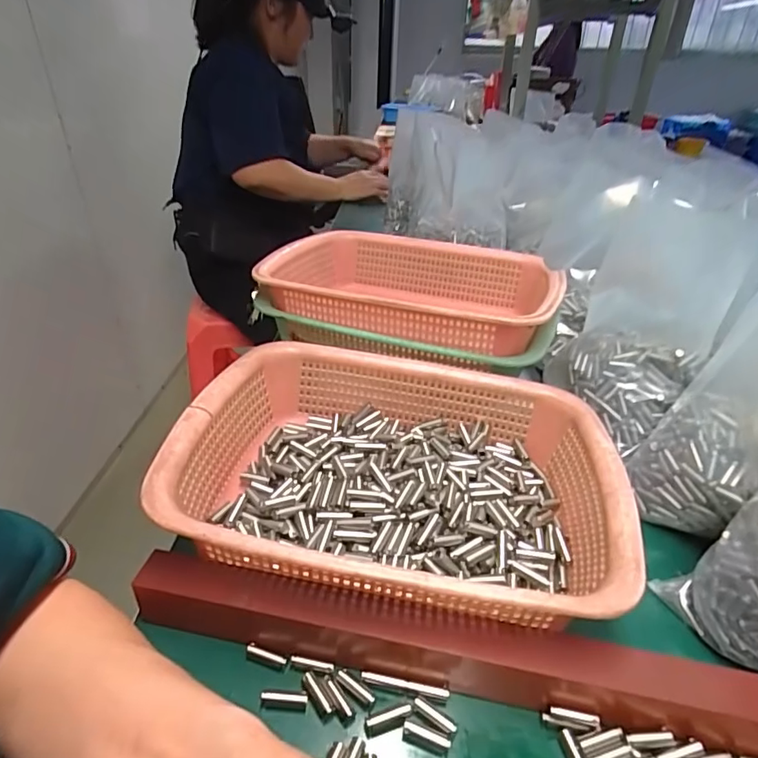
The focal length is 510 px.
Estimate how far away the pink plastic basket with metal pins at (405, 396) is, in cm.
36.5
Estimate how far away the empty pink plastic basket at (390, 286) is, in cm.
55.7
